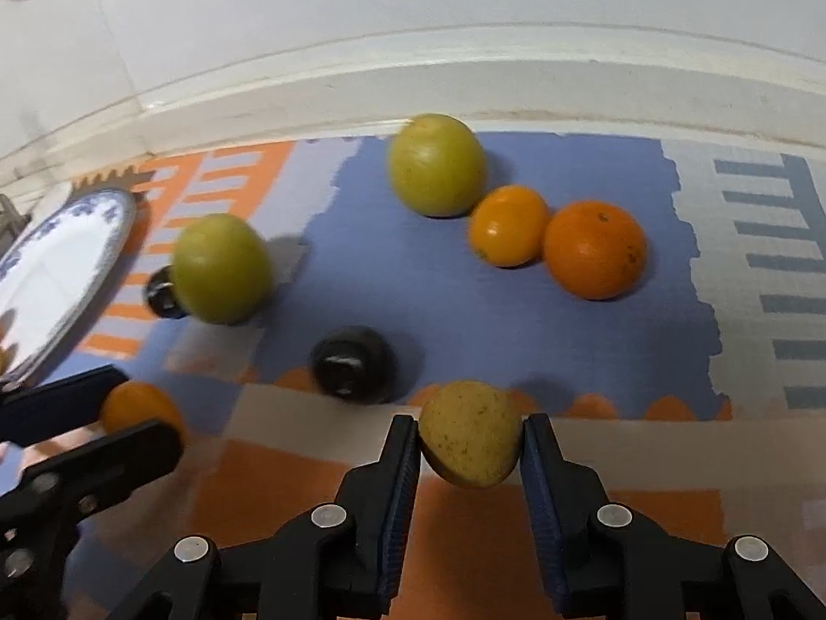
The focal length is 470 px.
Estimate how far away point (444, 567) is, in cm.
12.3
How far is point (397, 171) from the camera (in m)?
0.208
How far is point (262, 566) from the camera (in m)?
0.066
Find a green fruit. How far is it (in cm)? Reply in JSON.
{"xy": [434, 159], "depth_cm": 20.0}
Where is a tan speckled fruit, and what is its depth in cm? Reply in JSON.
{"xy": [468, 422], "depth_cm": 10.4}
